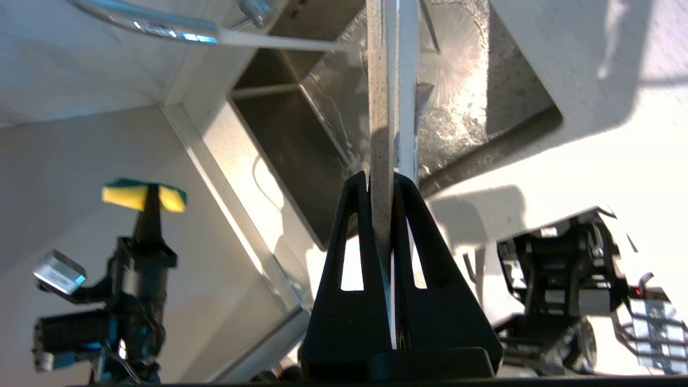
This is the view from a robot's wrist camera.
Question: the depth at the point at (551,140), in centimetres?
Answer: 42.7 cm

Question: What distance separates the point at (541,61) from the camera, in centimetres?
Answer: 41.7 cm

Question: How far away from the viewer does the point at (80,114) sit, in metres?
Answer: 0.738 m

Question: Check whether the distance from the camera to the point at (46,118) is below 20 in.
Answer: No

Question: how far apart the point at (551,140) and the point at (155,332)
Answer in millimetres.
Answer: 567 mm

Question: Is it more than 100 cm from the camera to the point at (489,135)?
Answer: No

